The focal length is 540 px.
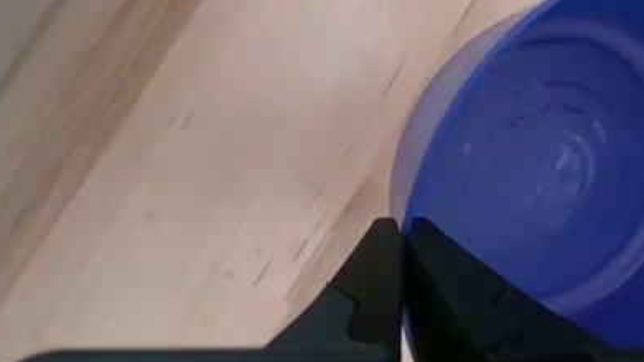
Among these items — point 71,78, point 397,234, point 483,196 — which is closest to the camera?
point 397,234

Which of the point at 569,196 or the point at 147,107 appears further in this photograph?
the point at 147,107

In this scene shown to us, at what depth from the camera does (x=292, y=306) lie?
270 millimetres

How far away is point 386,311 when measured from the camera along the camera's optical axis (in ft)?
0.222

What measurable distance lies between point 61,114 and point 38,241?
0.191 feet

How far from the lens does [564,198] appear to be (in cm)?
16.0

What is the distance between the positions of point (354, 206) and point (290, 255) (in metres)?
0.040

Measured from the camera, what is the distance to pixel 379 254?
0.086m

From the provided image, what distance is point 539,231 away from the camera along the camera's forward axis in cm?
16.1

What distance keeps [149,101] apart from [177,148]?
0.083 feet

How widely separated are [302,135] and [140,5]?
95mm

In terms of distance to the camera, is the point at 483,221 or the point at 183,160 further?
the point at 183,160

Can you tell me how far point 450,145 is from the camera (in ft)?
0.490

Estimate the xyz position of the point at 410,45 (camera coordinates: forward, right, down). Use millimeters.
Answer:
(265, 45, -69)

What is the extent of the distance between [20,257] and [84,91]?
80 mm

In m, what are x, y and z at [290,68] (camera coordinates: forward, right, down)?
(0.257, -0.015, -0.055)

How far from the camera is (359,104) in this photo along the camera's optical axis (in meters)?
0.264

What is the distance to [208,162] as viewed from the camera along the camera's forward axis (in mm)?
257

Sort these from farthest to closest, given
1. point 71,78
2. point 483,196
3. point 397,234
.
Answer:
point 71,78 → point 483,196 → point 397,234

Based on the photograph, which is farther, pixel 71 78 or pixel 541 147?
pixel 71 78

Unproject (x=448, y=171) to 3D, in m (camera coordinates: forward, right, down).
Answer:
(0.151, 0.037, -0.003)

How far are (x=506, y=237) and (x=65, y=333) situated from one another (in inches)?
8.09

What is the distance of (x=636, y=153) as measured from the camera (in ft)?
0.523
